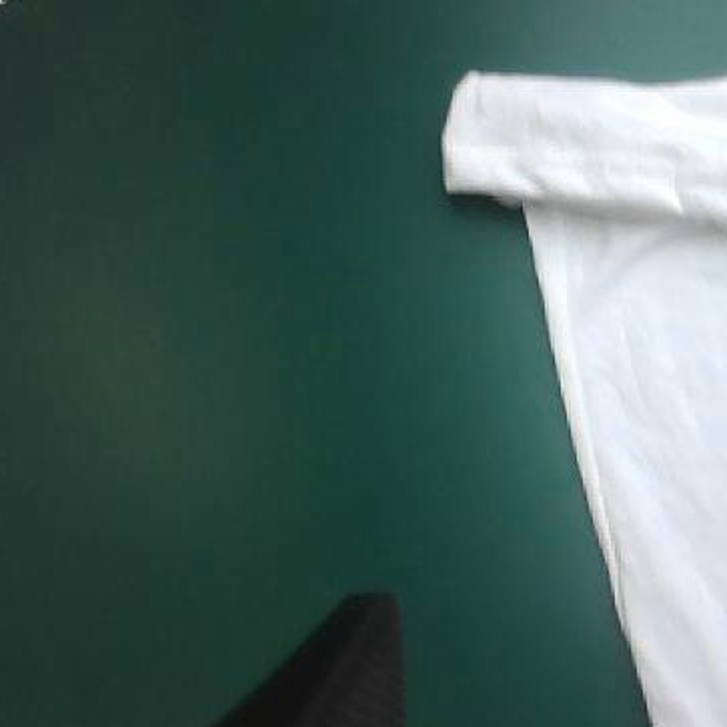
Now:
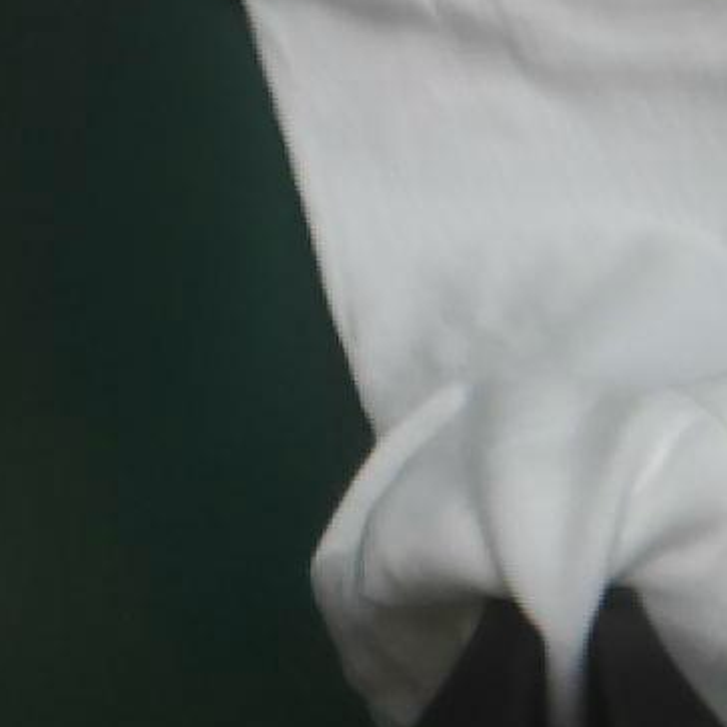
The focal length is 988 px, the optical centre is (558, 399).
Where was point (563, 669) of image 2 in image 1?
moved
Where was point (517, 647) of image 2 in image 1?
on the gripper
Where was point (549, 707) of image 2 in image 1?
on the gripper
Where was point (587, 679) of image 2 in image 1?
on the gripper
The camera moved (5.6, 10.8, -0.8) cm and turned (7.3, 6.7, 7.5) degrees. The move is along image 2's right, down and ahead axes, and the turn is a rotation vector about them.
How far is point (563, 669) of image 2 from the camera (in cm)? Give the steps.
In image 1: it moved, so can't triangulate
Depth ≈ 10.7 cm
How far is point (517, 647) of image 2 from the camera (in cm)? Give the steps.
In image 1: it moves with the camera, so can't triangulate
Depth ≈ 9.9 cm
